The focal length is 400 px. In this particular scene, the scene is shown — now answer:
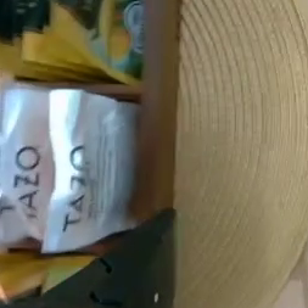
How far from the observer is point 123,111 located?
0.18 metres

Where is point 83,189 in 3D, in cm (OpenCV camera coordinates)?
(-2.7, 1.4, 16.4)

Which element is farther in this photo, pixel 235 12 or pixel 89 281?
pixel 235 12

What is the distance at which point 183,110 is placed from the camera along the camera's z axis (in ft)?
0.78

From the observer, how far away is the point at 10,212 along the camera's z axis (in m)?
0.17

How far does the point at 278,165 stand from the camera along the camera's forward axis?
8.78 inches

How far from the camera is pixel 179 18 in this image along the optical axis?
0.23 meters

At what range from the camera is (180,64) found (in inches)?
9.30

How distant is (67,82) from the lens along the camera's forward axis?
17.7cm

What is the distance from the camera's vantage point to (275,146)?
0.732 ft

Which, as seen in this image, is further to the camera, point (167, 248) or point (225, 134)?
point (225, 134)

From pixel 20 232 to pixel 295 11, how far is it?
0.18 m

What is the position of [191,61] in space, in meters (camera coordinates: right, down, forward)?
(0.023, -0.055, 0.235)

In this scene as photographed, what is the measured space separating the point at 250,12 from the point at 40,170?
0.15 m

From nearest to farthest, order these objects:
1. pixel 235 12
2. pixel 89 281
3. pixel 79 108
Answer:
1. pixel 89 281
2. pixel 79 108
3. pixel 235 12

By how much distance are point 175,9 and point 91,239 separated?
0.435 feet

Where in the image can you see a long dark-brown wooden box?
(157,95)

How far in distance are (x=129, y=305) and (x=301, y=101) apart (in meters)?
0.19
